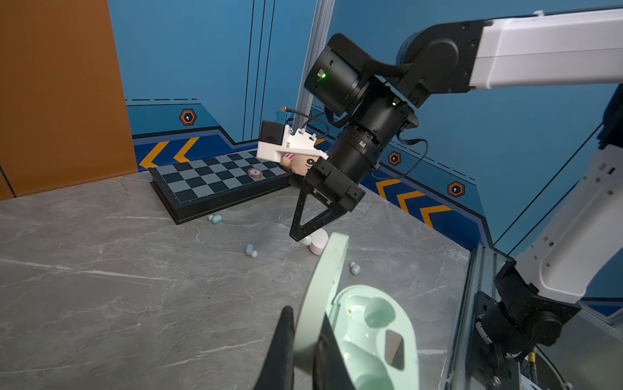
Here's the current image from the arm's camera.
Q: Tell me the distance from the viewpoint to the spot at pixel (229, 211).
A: 20.1 inches
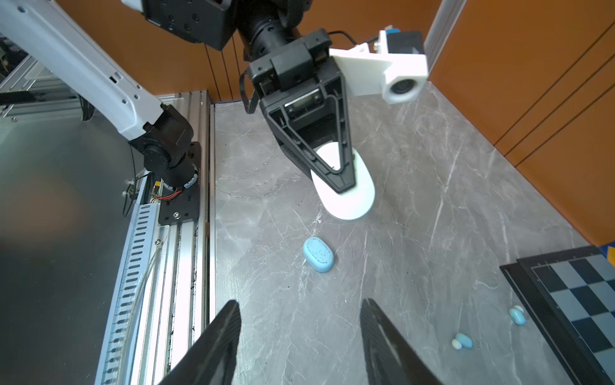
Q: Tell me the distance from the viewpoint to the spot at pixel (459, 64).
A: 25.3 inches
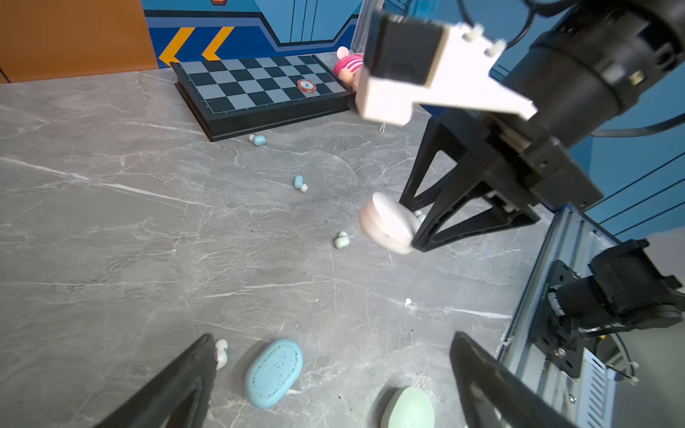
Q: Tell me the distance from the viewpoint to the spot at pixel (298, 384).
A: 9.6 inches
